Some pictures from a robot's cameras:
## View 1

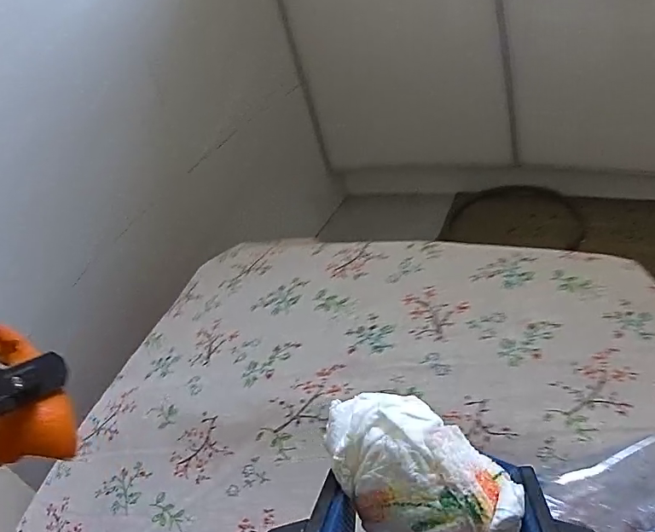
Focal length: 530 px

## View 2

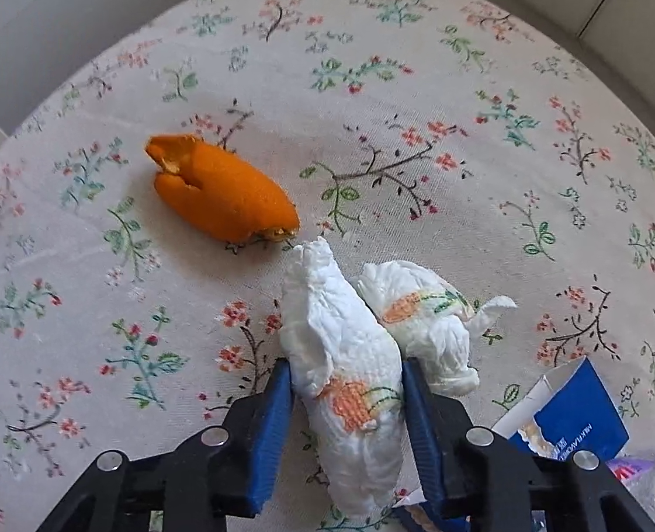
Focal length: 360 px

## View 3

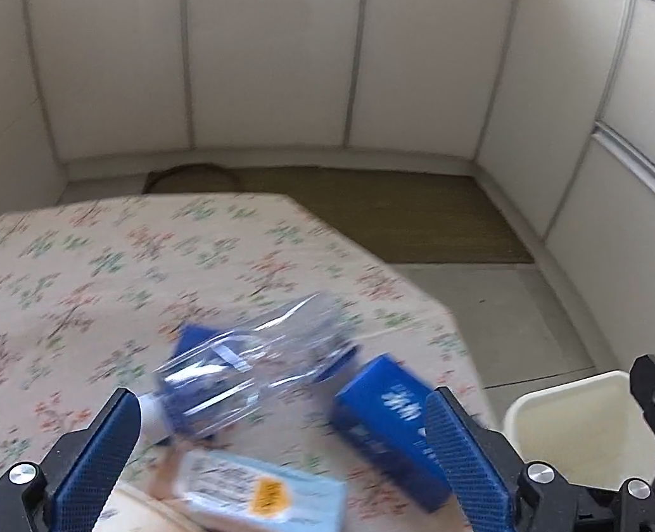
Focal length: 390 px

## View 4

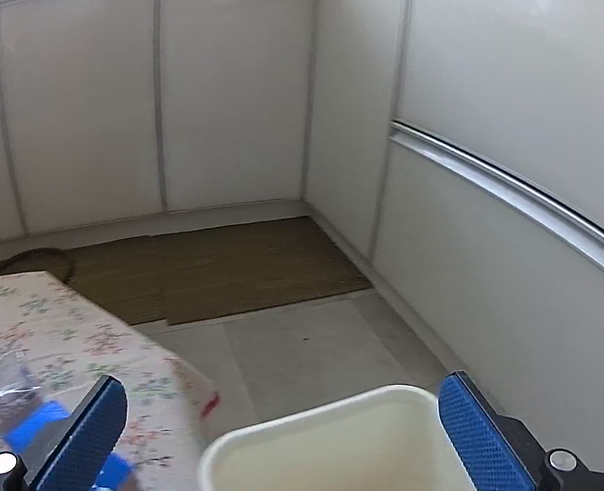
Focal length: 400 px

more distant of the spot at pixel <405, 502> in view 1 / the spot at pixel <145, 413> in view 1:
spot at pixel <145, 413> in view 1
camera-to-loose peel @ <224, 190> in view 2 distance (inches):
5.3
